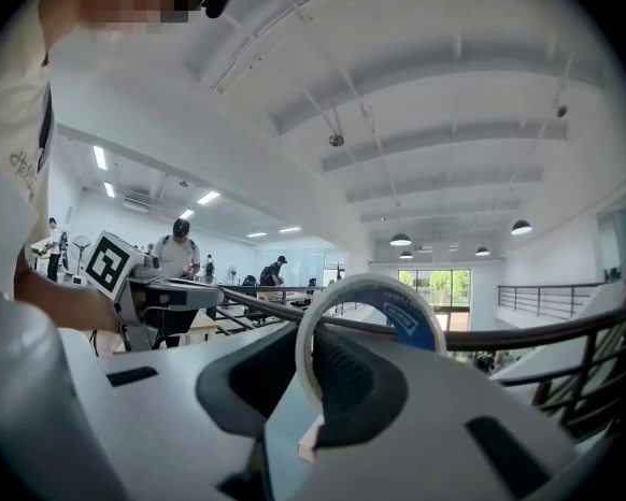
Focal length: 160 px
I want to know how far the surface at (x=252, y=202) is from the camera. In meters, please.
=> 2.102 m, roughly.
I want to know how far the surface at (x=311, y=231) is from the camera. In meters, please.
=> 3.312 m, roughly.
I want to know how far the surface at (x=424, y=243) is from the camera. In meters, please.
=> 5.128 m, roughly.
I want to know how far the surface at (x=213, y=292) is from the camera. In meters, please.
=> 0.206 m, roughly.
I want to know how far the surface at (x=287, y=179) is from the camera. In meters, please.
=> 2.677 m, roughly.
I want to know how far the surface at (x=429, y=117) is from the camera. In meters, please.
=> 1.852 m, roughly.
